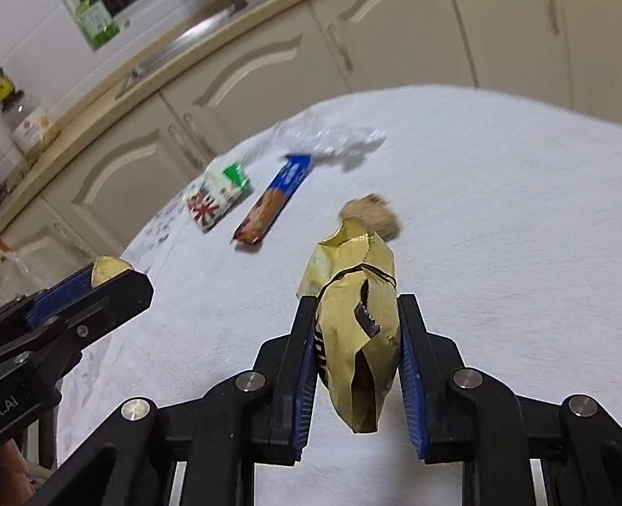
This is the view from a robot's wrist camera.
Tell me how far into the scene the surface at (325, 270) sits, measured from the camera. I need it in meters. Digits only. 0.132
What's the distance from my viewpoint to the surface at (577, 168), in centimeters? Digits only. 21.2
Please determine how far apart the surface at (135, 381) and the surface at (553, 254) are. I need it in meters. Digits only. 0.324
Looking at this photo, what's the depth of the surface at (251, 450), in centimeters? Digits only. 7.1
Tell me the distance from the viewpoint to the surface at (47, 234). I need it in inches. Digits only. 35.0
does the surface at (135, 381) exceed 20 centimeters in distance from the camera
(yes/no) yes
